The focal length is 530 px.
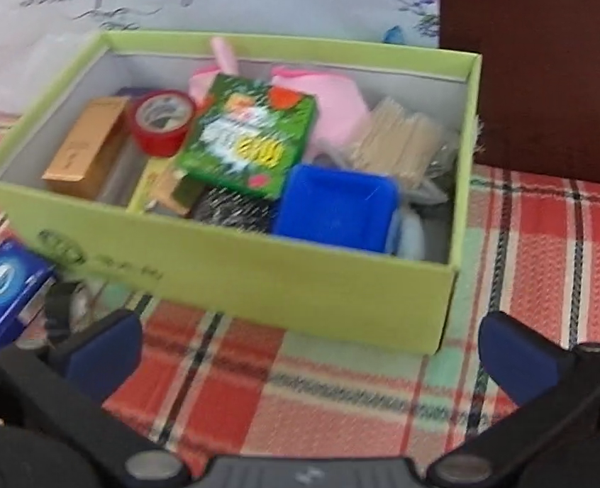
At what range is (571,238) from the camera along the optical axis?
306 mm

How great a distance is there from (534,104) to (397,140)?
0.104m

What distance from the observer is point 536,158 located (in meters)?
0.345

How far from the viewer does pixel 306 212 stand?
250mm

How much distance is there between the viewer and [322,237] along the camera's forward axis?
0.244 m

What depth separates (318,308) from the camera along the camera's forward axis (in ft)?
0.865

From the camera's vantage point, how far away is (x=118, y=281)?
32.0cm

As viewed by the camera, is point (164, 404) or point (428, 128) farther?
point (428, 128)

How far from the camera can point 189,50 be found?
1.150 feet

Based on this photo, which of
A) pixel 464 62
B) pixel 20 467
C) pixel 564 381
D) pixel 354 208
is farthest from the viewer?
pixel 464 62

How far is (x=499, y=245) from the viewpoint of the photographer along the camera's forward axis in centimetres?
31.2

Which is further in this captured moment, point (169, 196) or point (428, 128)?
point (428, 128)

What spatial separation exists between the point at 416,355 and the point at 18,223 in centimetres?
25.5

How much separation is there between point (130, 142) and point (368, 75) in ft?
0.544

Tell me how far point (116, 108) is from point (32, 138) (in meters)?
0.062

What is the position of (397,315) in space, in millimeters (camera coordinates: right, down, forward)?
(46, 35, 247)

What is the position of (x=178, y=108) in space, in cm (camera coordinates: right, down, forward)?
(-8.1, -8.9, 33.4)

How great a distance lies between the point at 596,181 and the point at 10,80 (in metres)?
0.525

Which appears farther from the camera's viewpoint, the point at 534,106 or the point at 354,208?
the point at 534,106

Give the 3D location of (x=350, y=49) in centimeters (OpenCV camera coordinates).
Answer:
(3.2, -12.1, 31.2)

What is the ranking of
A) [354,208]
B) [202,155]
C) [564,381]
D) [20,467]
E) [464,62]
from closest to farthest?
[20,467] → [564,381] → [354,208] → [202,155] → [464,62]

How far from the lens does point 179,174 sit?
271mm

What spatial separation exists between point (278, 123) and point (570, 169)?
0.219 m
